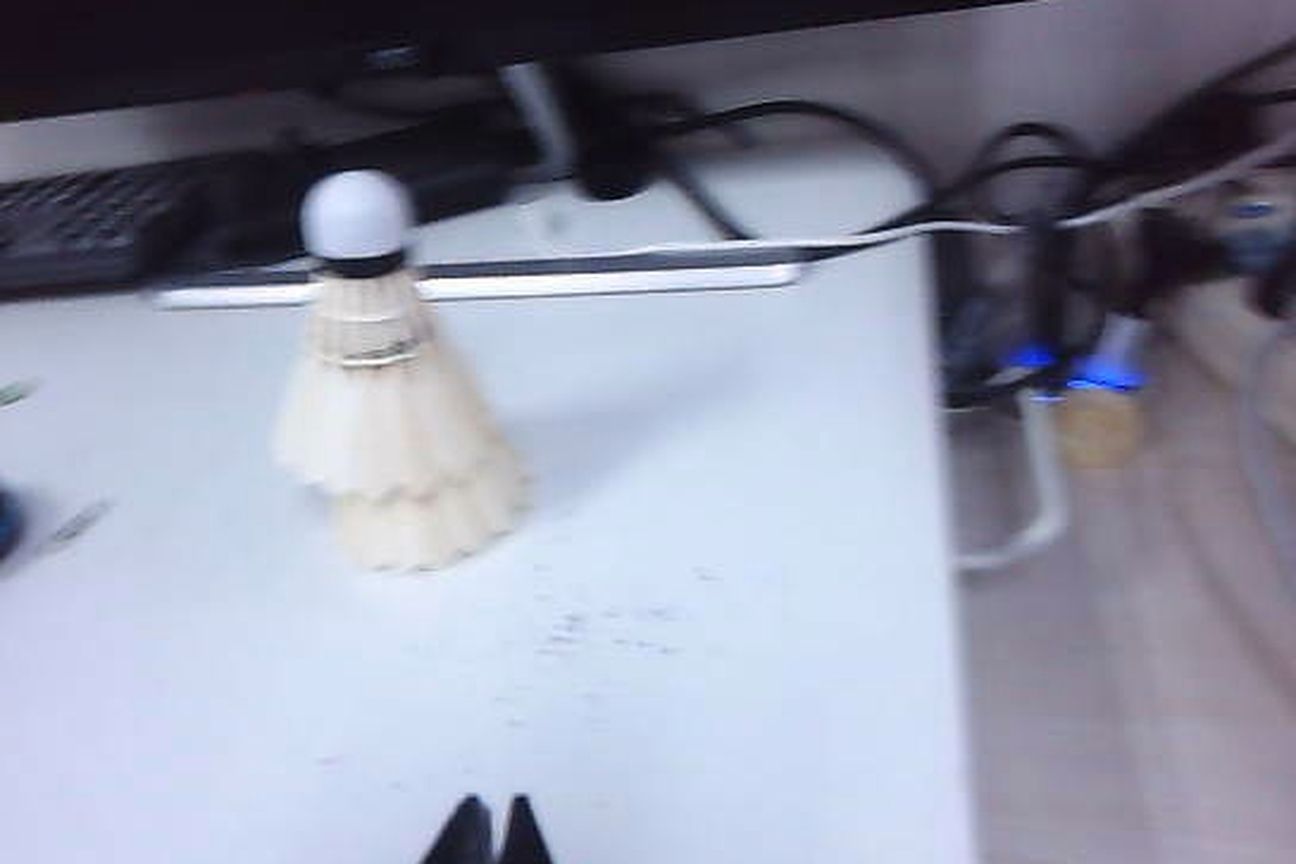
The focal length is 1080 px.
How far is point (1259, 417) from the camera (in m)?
0.393
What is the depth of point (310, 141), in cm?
59.1
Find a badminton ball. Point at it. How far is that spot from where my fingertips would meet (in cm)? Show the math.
Where the fingertips would meet: pixel (503, 810), depth ≈ 9.6 cm
Badminton ball: pixel (387, 427), depth ≈ 30.4 cm
Forward = object depth − fingertip depth = 30.4 − 9.6 = 20.8 cm
Right of the fingertips ≈ -5.2 cm
Down from the fingertips ≈ -2.6 cm
Distance = √(forward² + right² + down²) = √(20.8² + (-5.2)² + (-2.6)²) = 21.6 cm
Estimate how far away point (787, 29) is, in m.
0.432
